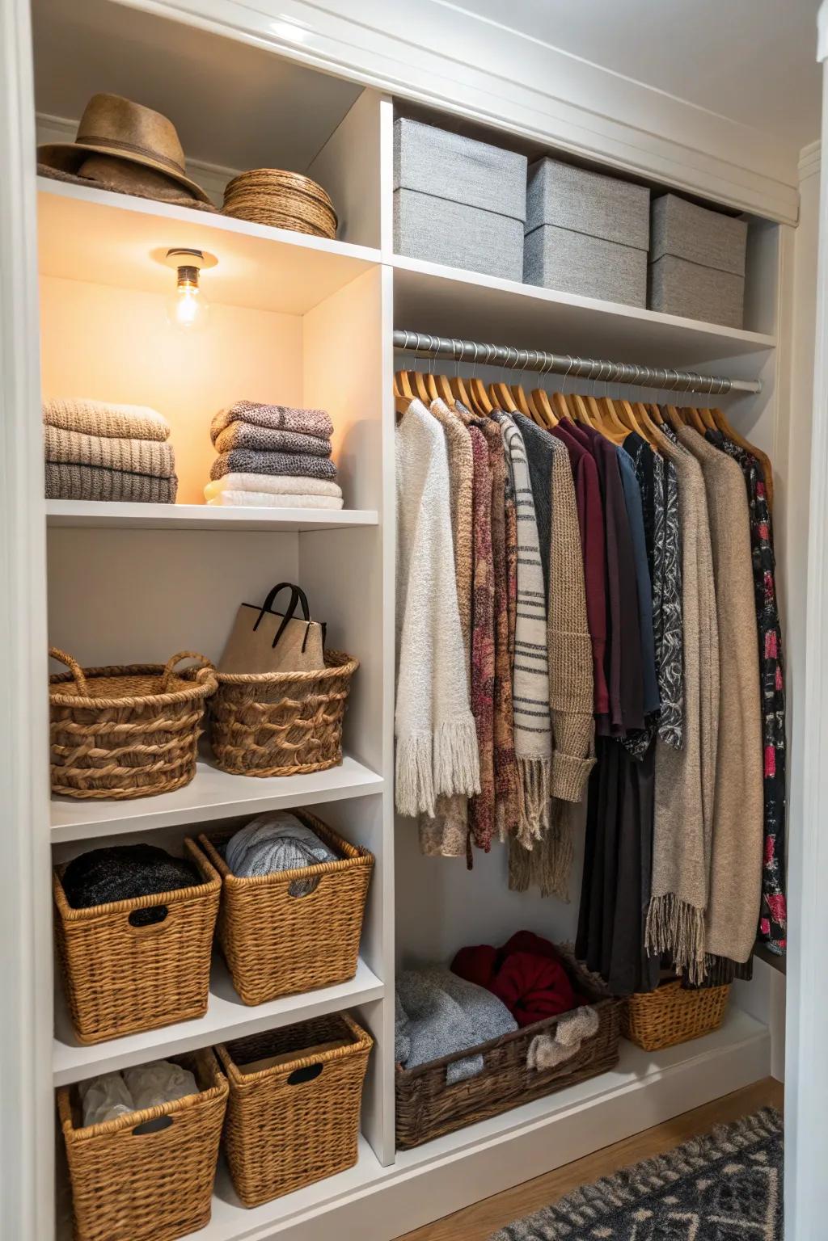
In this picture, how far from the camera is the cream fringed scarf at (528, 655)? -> Roughly 2.06 m.
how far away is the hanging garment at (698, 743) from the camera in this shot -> Roughly 2.21 m.
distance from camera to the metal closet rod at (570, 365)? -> Roughly 2.25 m.
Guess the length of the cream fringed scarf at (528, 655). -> Roughly 0.83 m.
